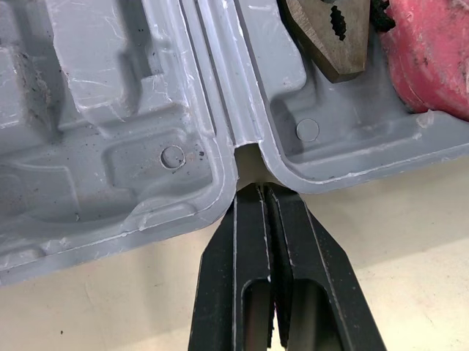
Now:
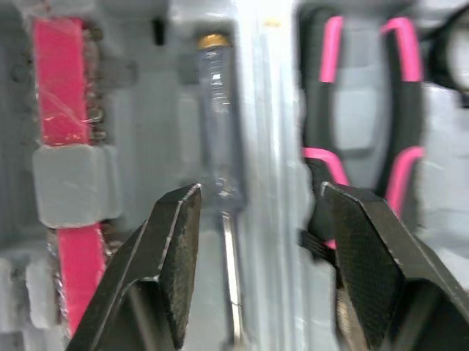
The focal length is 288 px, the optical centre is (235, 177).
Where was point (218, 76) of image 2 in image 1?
out of view
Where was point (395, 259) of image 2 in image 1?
on the gripper
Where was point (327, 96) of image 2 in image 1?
out of view
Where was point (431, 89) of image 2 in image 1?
out of view
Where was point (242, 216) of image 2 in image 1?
out of view
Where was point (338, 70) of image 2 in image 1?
out of view
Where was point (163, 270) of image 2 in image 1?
on the gripper
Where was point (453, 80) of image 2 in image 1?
out of view
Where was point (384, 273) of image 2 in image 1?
on the gripper
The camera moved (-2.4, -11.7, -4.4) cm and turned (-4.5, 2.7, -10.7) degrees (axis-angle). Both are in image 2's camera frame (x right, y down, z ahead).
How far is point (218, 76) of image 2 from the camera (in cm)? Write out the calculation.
Match in image 1: out of view, so can't triangulate
Estimated depth ≈ 11.6 cm
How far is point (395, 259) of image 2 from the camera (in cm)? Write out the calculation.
Match in image 1: it moves with the camera, so can't triangulate
Estimated depth ≈ 6.1 cm
